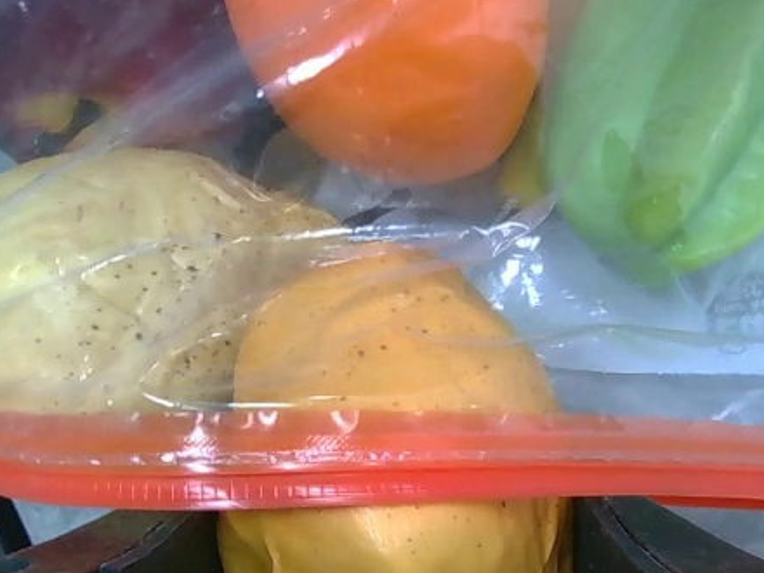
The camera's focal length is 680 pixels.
**Question:** To get the bag at (723,155) centred in the shot as soon as possible, should the camera turn left or right?
**Answer:** right

**Question:** Is it true that the part of the bag at (723,155) is anywhere but the left half of the image?
**Answer:** yes

